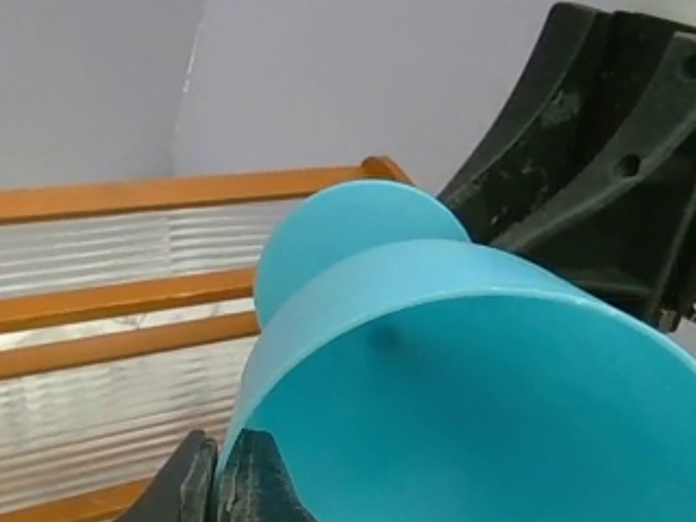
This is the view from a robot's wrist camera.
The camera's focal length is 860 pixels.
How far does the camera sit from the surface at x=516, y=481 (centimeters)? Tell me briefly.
The z-distance from the camera to the surface at x=516, y=481 is 18.2 cm.
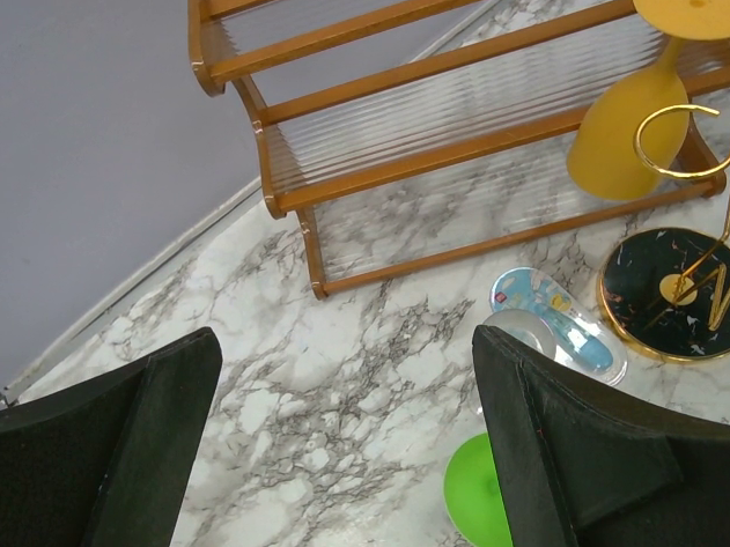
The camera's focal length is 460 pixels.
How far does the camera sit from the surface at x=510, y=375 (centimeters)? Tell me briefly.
The z-distance from the camera to the surface at x=510, y=375 is 11.2 cm.
